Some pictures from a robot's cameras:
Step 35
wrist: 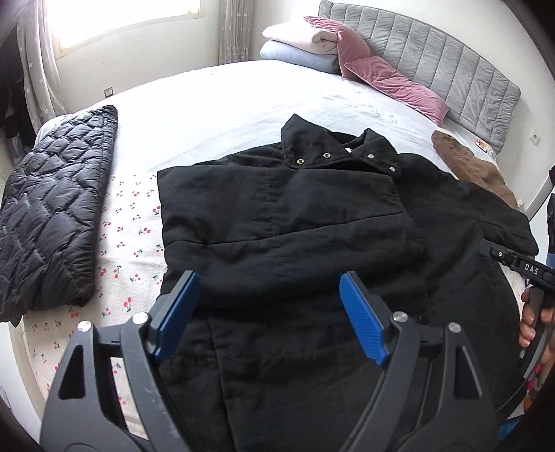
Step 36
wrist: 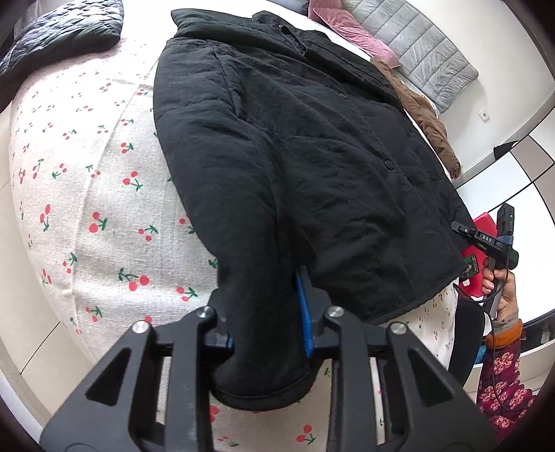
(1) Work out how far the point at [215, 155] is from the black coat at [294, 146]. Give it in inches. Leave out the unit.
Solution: 3.5
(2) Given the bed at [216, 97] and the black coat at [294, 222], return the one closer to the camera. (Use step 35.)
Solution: black coat
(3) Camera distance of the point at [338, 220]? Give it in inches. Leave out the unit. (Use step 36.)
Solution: 6.5
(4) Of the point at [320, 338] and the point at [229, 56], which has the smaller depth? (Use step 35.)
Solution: point at [320, 338]
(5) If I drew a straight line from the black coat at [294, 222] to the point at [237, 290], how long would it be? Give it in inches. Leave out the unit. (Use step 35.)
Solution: 4.1
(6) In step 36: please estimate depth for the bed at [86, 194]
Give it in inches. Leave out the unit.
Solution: 4.5
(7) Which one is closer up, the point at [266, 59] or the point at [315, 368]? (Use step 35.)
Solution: point at [315, 368]
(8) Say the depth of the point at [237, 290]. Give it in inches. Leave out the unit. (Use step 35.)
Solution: 7.7
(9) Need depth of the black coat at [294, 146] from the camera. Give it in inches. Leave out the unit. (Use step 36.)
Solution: 7.3
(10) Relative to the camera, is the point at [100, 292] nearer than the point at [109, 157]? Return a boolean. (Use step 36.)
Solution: true
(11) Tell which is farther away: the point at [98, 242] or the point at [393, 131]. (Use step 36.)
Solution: point at [393, 131]
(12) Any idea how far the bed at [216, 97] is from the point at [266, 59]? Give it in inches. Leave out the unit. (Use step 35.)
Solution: 40.7
